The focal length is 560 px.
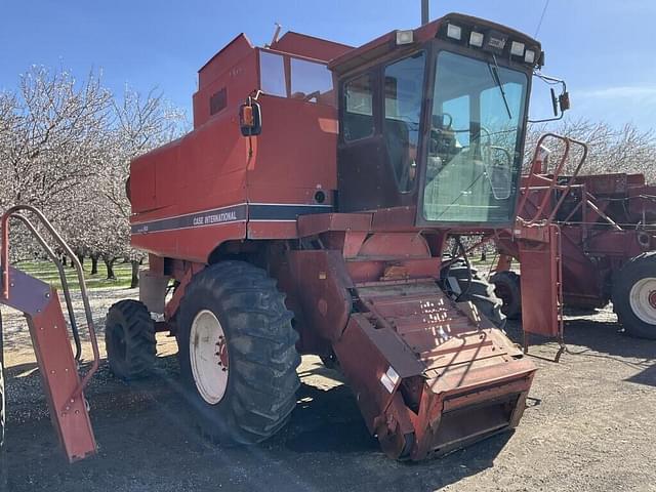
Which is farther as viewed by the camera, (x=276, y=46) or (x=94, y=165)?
(x=94, y=165)

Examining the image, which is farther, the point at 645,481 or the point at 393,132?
the point at 393,132

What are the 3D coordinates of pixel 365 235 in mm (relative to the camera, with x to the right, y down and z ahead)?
(311, -89, 4617)

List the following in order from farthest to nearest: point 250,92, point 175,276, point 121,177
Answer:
point 121,177 → point 175,276 → point 250,92

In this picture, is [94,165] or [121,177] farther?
[121,177]

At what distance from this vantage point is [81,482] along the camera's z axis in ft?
11.8

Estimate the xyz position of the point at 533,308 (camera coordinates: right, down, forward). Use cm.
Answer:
(204, 61, 550)

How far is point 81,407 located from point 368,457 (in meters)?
1.95

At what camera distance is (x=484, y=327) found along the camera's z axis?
4508 millimetres

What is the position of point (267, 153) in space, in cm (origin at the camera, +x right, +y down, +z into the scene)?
(-51, -78, 465)

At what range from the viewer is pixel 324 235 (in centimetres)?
477

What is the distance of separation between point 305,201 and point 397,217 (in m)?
0.96

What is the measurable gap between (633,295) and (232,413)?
6.75 metres

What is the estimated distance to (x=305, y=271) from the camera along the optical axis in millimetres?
4656

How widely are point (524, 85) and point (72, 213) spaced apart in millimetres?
8433

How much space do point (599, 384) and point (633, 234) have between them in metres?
3.85

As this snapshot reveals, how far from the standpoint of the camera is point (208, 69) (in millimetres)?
6031

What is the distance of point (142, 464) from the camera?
390 cm

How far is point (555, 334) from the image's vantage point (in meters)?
5.29

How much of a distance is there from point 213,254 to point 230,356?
148cm

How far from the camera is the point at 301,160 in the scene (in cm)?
483

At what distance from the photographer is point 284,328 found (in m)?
4.01

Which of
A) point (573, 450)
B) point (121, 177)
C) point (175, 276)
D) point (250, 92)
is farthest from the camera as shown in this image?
point (121, 177)
